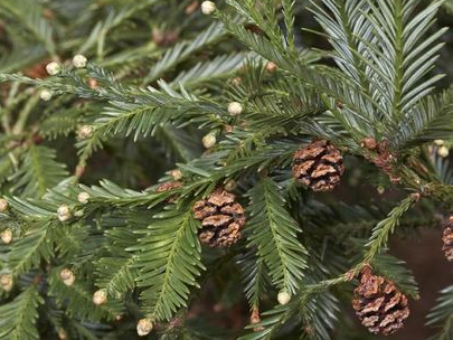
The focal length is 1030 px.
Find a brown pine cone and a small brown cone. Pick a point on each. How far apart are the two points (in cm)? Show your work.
Brown pine cone: at (379, 303), depth ≈ 34.9 cm
Small brown cone: at (219, 218), depth ≈ 35.7 cm
Offset in the image plane ≈ 6.1 cm
Depth offset = 35.7 − 34.9 = 0.8 cm
Distance = √(offset in the image plane² + depth offset²) = √(6.1² + 0.8²) = 6.2 cm
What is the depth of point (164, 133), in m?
0.47
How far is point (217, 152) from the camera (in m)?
0.38
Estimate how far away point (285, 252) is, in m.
0.35
